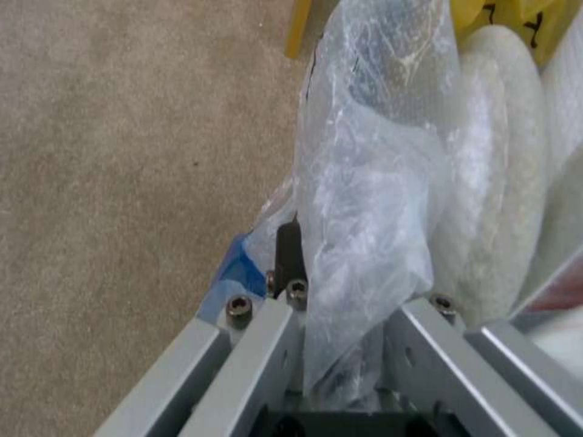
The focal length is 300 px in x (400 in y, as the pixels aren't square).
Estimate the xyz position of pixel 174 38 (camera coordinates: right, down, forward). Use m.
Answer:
(-0.202, -0.238, 0.517)

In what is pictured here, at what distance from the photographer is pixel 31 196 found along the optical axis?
13.92 inches

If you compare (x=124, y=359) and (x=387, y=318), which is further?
(x=124, y=359)

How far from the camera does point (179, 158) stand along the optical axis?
1.395 feet

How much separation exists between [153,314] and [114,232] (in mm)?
94

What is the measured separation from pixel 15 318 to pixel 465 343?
40.2 centimetres

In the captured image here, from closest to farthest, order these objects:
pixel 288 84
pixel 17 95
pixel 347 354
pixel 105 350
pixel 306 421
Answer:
pixel 306 421, pixel 347 354, pixel 105 350, pixel 17 95, pixel 288 84

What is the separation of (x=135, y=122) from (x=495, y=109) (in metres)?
0.442

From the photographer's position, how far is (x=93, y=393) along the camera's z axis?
0.295 meters

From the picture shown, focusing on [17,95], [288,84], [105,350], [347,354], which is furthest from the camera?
[288,84]

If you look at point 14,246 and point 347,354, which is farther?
point 14,246

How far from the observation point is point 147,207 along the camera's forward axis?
385mm

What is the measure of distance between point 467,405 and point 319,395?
41 mm

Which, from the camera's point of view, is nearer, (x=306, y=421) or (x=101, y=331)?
(x=306, y=421)

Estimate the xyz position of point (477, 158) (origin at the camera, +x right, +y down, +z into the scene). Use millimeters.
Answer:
(76, -19, 121)

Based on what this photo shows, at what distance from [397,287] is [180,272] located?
0.323m

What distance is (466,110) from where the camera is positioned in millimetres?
126

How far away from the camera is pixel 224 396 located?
6.3 centimetres

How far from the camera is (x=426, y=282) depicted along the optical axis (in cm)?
9.0

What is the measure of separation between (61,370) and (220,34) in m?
0.461

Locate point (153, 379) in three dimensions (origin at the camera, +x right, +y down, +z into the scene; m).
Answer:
(-0.032, 0.027, 0.068)

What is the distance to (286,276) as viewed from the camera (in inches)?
4.36

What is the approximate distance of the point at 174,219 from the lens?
388 millimetres
